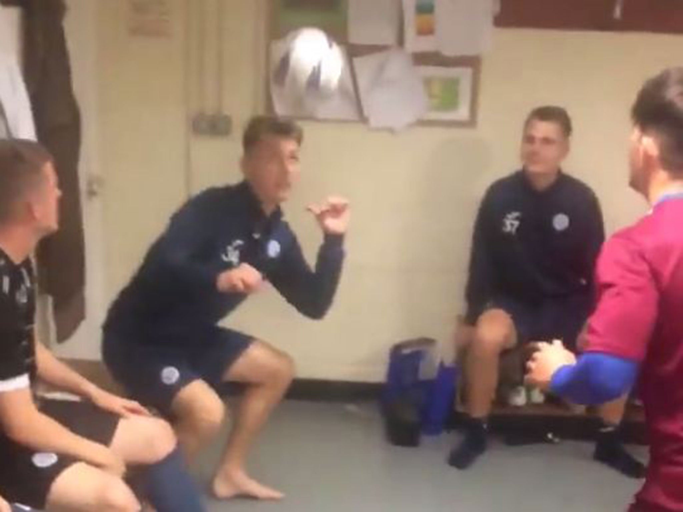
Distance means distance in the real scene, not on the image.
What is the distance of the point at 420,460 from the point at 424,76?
48.7 inches

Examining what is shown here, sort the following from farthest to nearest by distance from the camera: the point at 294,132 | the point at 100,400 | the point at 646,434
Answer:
the point at 294,132, the point at 100,400, the point at 646,434

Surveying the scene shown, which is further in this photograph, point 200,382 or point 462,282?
point 462,282

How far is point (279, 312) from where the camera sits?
154 inches

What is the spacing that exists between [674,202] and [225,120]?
7.43 feet

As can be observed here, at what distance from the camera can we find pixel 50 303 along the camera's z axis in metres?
3.46

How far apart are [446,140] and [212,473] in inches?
52.9

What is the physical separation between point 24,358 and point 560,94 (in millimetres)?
2167

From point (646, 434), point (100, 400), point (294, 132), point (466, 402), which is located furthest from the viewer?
point (466, 402)

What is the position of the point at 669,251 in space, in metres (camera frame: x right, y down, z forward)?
(0.47, -0.01, 1.64)

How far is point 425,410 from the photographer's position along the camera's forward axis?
3.66 metres

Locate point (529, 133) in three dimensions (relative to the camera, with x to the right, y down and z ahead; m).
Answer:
(0.58, -0.38, 3.52)

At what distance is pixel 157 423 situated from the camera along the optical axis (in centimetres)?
245

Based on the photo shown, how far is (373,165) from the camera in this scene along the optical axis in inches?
150

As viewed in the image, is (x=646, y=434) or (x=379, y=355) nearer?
(x=646, y=434)

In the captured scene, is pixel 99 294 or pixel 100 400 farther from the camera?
pixel 99 294

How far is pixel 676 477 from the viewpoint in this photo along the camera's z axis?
5.78 ft

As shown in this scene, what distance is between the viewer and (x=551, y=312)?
354cm

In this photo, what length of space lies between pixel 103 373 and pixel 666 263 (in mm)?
2626

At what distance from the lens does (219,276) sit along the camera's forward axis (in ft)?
8.91

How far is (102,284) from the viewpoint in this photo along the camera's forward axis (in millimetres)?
3883

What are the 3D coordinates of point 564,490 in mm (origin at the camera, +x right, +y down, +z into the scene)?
(642, 675, 3281)

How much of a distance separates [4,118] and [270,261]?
753mm
